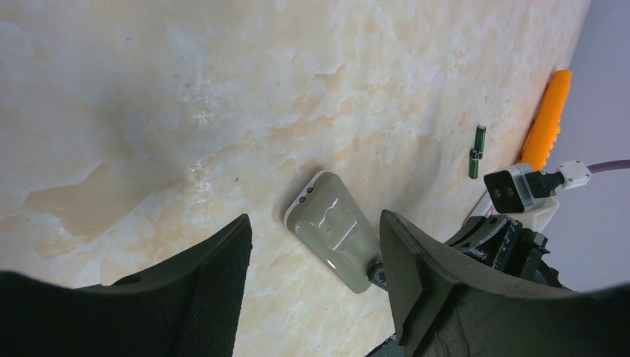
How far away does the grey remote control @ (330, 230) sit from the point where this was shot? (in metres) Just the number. 0.224
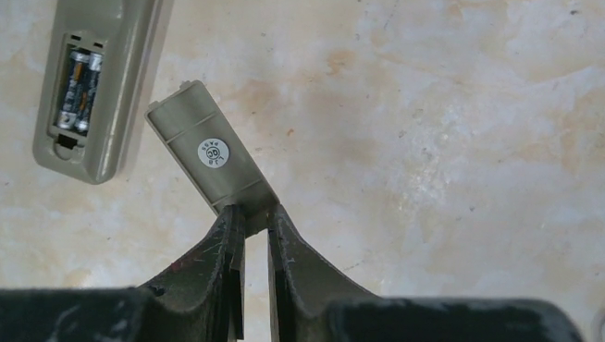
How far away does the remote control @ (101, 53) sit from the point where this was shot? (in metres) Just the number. 0.193
